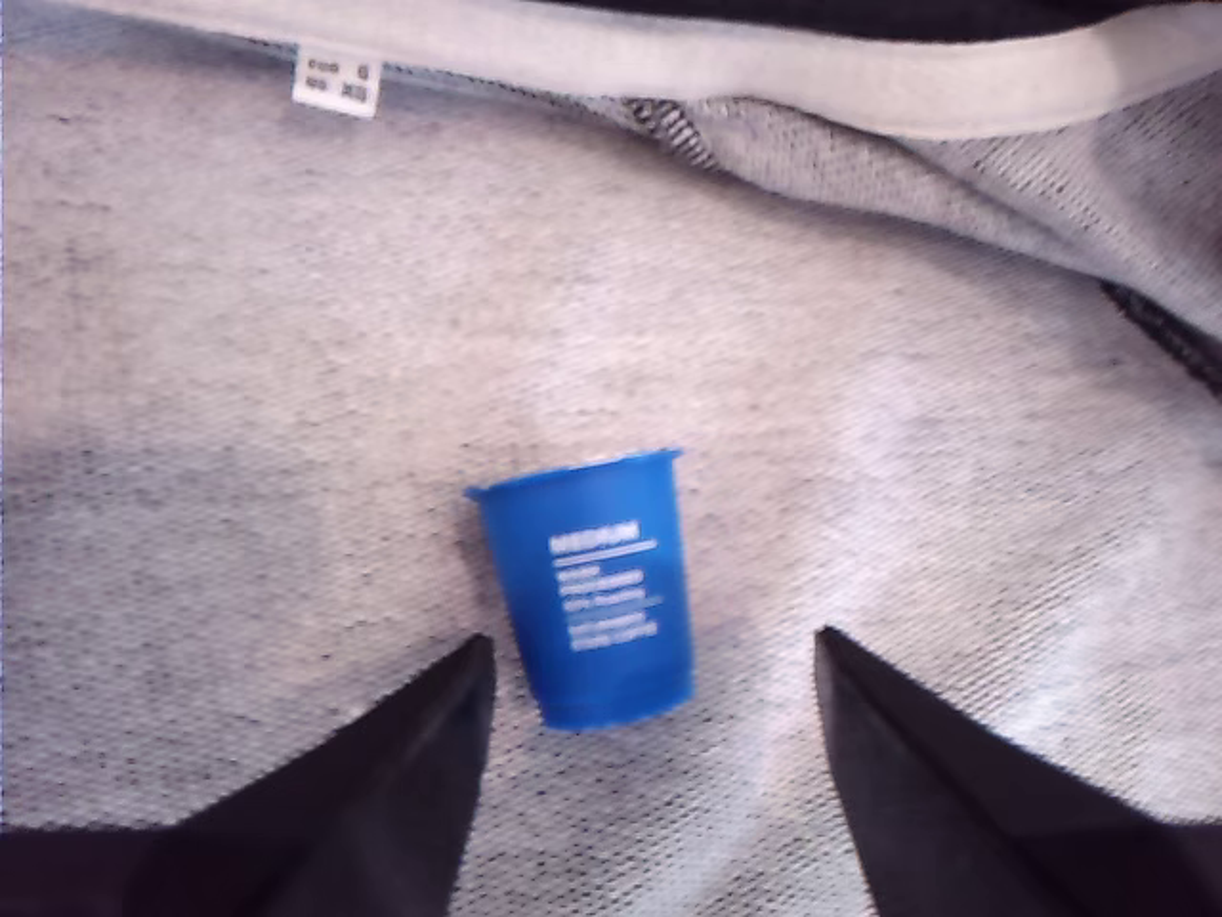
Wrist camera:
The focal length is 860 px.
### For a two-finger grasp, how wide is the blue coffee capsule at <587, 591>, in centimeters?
around 2.6 centimeters

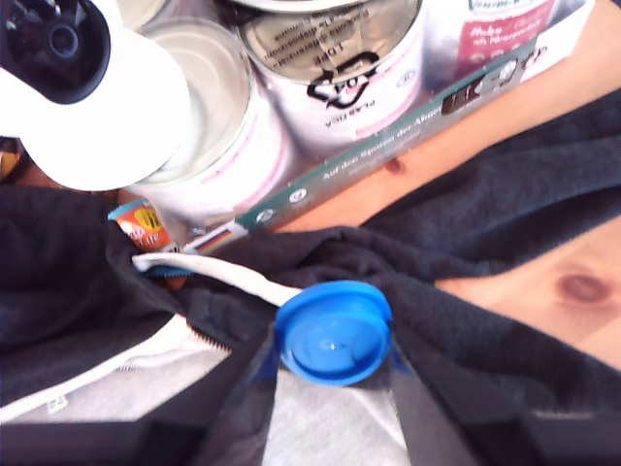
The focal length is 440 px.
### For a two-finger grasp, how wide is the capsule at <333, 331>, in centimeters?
around 3.0 centimeters

